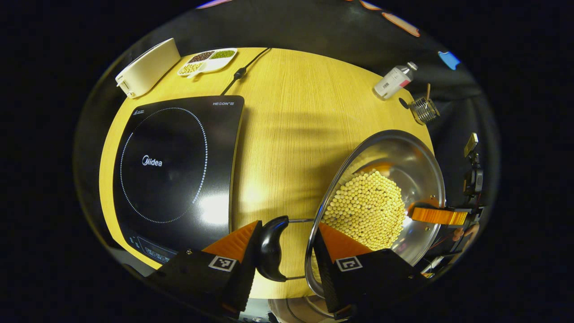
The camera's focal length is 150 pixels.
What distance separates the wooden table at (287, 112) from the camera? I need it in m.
0.245
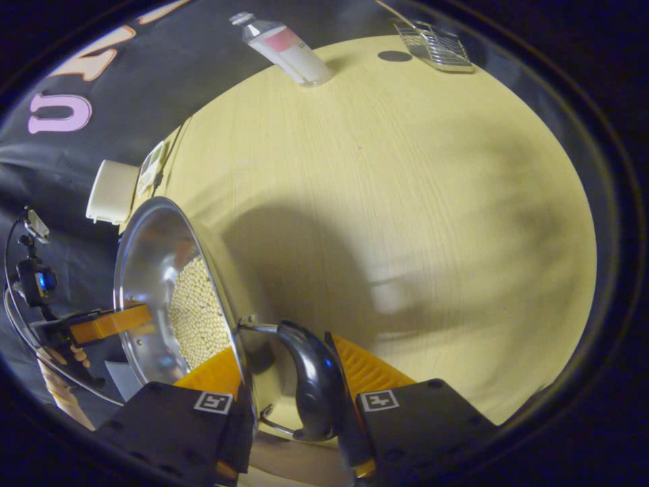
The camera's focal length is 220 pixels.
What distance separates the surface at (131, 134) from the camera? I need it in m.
0.380
